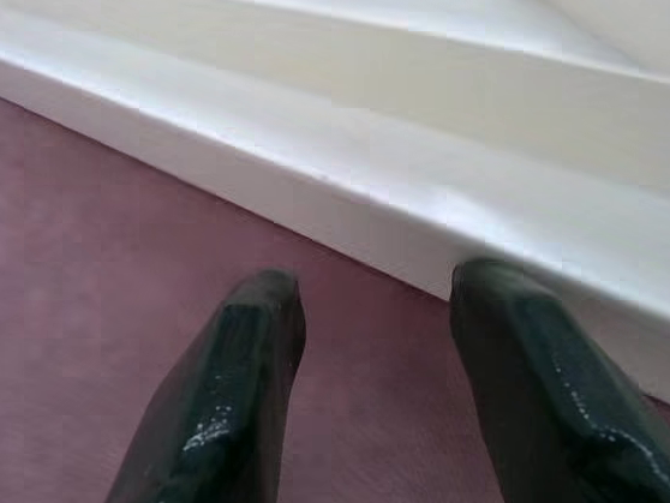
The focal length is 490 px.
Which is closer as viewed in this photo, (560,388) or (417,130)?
(560,388)

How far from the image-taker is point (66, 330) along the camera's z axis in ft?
0.491

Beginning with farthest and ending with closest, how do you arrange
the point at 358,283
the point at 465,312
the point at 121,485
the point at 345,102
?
the point at 345,102 → the point at 358,283 → the point at 465,312 → the point at 121,485

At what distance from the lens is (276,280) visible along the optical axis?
0.088 metres

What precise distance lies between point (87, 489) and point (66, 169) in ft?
0.425

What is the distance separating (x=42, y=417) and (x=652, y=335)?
0.146 meters

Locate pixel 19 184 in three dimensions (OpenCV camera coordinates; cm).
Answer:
(-12.8, -2.7, 19.7)

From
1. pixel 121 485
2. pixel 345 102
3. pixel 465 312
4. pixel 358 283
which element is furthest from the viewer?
pixel 345 102

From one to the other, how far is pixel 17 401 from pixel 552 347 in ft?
0.465

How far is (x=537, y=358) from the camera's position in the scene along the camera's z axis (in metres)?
0.064

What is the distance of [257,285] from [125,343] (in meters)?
0.078

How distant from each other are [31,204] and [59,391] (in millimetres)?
87

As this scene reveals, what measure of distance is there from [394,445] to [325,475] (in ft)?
0.054

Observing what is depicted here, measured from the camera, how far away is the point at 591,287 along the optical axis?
3.33 inches

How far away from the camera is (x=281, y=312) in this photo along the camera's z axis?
7.6 cm

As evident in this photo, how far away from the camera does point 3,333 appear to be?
6.05 inches

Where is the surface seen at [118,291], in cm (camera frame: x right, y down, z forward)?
(-6.8, 1.2, 15.5)

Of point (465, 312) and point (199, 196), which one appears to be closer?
point (465, 312)

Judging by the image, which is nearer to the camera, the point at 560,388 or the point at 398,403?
the point at 560,388

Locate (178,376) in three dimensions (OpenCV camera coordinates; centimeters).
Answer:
(-2.1, 1.7, 6.6)

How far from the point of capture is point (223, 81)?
21.6 cm

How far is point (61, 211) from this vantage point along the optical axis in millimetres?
182

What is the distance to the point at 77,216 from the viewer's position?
0.179 m
